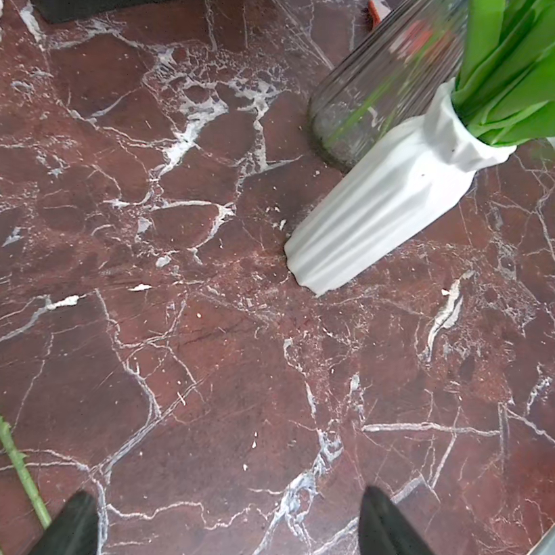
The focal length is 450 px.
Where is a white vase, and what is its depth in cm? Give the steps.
Pixel: (410, 181)
Edges: (359, 161), (420, 230)
Span in pixels = √((420 - 359)² + (230 - 161)²) = 92 px
Physical span ≈ 5.7 cm
Depth = focal length × physical span / span in pixels = 450 × 5.7 / 92 = 27.9 cm
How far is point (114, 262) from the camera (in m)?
0.337
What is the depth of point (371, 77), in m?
0.398
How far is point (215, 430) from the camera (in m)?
0.313
